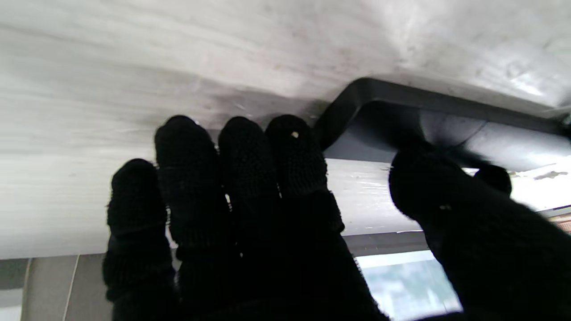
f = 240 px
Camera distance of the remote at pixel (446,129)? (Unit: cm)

9.0 centimetres

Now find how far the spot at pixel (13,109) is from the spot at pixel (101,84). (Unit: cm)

3.0 centimetres

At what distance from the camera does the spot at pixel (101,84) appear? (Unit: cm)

6.6 centimetres

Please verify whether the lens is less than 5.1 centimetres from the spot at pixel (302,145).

no

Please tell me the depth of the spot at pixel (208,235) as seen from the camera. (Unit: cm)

6.2 centimetres

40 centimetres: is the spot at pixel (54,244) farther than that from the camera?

no

